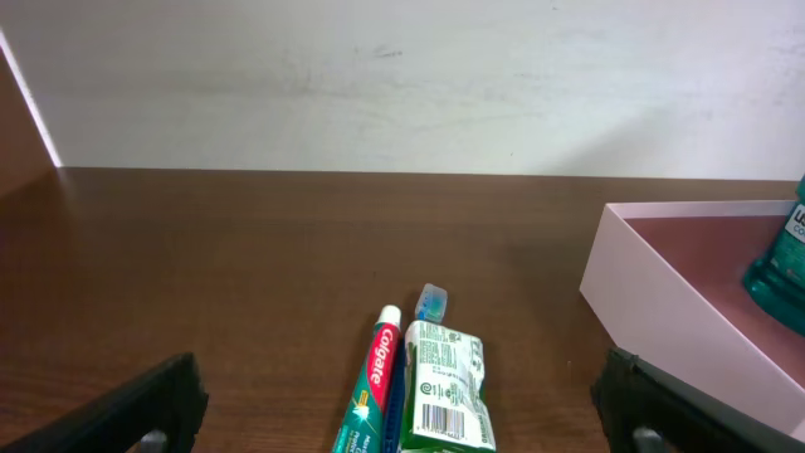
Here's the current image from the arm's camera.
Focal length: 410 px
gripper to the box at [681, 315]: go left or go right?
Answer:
Right, as far as I can tell.
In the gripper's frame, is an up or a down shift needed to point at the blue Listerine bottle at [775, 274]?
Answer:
Go down.
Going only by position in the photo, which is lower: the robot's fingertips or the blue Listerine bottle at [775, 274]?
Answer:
In the photo, the robot's fingertips appear lower than the blue Listerine bottle at [775, 274].
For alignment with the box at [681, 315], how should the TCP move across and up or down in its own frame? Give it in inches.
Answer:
Move the gripper 6.8 inches right and 3.4 inches down.
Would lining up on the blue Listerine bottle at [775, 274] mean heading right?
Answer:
yes
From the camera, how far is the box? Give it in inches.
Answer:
I'd say 9.9 inches.
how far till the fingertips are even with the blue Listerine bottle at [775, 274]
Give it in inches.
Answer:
Roughly 8.9 inches.
